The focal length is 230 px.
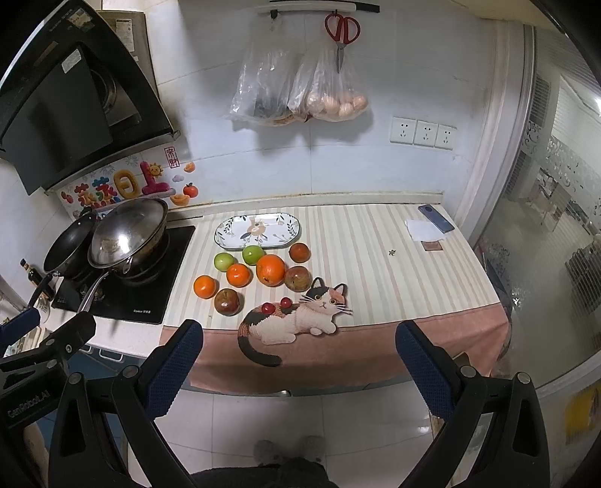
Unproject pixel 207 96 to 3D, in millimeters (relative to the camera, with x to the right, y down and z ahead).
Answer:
(-267, -466, 524)

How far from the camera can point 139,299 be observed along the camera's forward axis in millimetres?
584

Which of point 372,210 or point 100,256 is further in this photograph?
point 372,210

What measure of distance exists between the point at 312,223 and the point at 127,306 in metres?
0.671

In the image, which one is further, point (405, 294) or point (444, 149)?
point (444, 149)

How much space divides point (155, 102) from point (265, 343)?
26.68 inches

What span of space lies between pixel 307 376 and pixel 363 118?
2.417ft

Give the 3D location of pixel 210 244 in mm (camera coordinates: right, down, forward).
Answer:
(-292, -36, 734)

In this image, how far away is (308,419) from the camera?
966mm

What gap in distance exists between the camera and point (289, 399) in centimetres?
104.4

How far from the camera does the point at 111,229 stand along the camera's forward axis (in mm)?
512

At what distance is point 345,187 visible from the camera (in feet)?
2.635

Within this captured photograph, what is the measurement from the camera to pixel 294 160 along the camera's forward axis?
28.30 inches

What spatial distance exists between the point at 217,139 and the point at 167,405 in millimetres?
743

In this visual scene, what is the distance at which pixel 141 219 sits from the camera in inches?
22.79

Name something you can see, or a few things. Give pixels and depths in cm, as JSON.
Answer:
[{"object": "striped cloth", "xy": [376, 255], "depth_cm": 66.4}, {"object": "printed cat", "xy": [301, 319], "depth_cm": 53.9}, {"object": "oval plate", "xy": [229, 240], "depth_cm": 72.9}]

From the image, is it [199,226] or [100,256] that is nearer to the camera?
[100,256]

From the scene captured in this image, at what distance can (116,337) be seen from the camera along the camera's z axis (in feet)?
1.640
